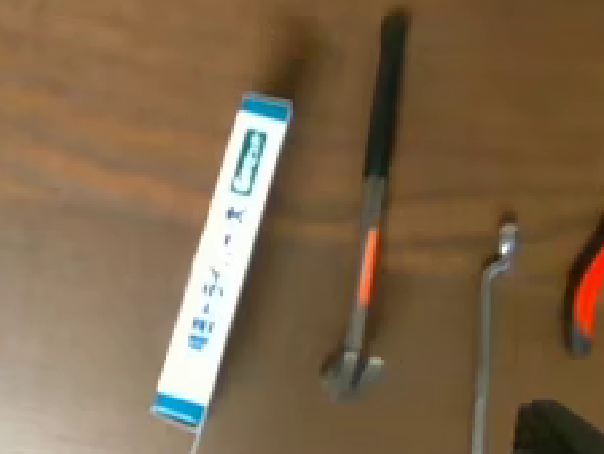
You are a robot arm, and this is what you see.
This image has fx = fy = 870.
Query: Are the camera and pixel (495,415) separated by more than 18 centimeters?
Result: Yes
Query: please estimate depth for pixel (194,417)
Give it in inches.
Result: Estimated at 13.7 inches.
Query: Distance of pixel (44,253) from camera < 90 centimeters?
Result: Yes
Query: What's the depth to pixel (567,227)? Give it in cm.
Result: Roughly 45.0 centimeters.
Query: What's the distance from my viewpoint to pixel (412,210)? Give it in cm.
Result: Somewhere near 43.9 centimeters.
